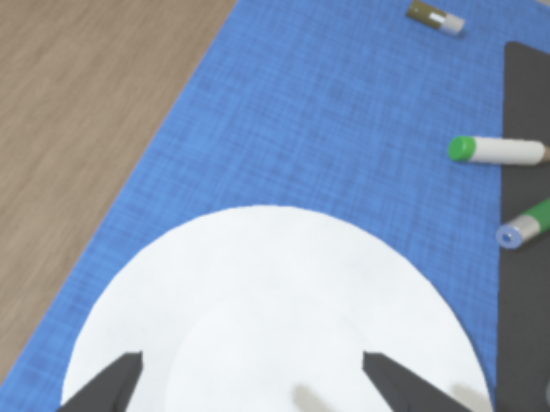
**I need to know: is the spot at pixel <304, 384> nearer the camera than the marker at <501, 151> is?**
yes

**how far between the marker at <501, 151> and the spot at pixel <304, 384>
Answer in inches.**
9.3 inches

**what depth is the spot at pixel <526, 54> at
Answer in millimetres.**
428 millimetres

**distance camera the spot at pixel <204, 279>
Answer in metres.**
0.211 metres

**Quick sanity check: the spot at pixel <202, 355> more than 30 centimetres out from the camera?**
no

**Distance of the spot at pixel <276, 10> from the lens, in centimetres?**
36.7 centimetres

